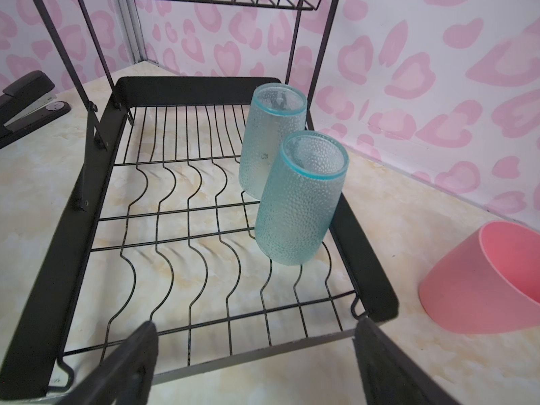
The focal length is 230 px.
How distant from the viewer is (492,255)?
24.5cm

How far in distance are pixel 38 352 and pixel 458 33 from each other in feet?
1.79

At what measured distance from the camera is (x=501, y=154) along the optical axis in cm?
36.9

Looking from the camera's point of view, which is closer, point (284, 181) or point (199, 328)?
point (284, 181)

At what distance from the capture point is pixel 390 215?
353 millimetres

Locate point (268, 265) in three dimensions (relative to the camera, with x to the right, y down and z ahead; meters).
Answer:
(-0.003, 0.065, 0.251)

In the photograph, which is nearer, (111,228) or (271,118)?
(271,118)

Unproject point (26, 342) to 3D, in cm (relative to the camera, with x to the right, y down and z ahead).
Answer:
(-16.9, 9.1, 14.4)

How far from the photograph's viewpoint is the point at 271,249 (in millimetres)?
239

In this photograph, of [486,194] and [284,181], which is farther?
[486,194]

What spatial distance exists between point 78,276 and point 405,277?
1.193 ft

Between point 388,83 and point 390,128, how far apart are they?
7.1 centimetres

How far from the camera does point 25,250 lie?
24.1 centimetres

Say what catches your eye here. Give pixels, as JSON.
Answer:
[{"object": "black wire dish rack", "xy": [47, 291]}]

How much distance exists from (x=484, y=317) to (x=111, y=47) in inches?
32.66

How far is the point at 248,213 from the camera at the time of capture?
0.946ft

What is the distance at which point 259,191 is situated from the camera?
290mm

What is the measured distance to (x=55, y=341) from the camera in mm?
170
